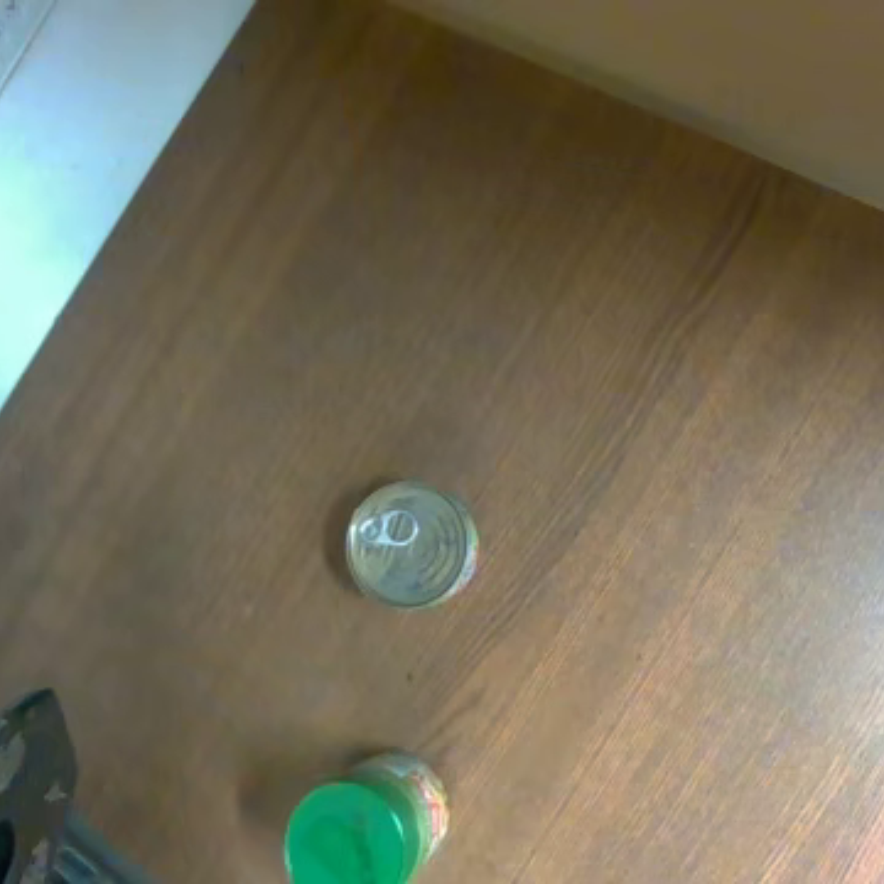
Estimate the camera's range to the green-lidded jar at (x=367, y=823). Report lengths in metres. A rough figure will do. Looks like 0.40 metres.
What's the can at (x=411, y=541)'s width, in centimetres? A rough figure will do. Roughly 8 centimetres.
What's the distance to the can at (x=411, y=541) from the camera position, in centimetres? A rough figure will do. Maybe 47 centimetres.
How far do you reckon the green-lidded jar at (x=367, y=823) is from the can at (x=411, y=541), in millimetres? The distance is about 153 millimetres.
